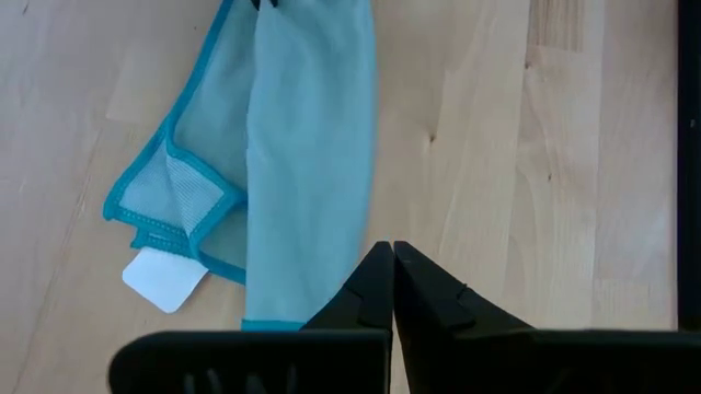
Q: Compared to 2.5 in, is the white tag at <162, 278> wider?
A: no
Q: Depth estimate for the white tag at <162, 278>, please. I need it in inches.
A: 7.3
